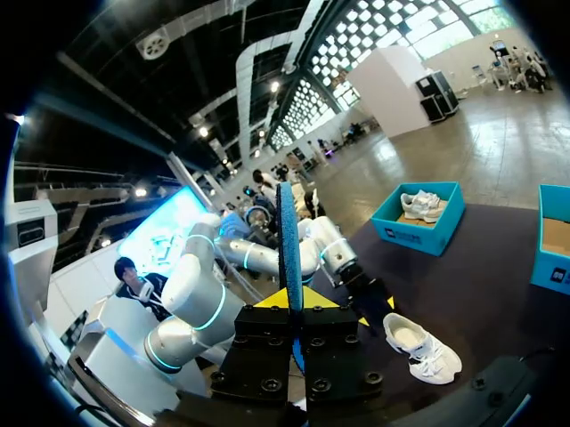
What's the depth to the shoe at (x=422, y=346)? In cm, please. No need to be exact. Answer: 28 cm
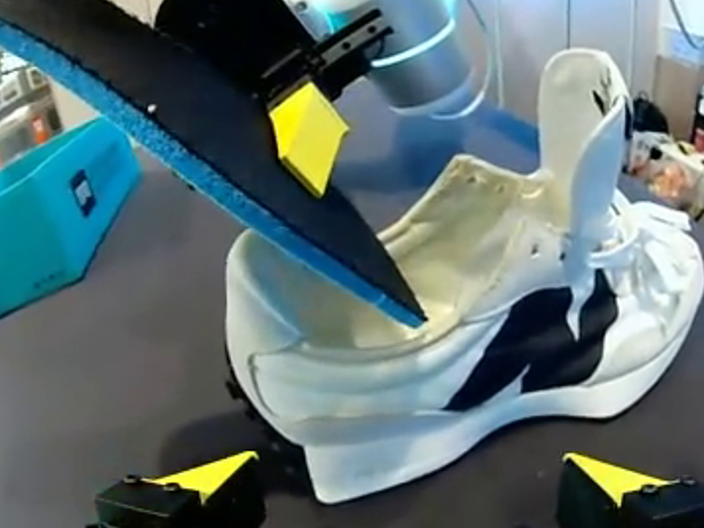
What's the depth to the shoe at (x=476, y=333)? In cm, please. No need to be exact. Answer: 14 cm
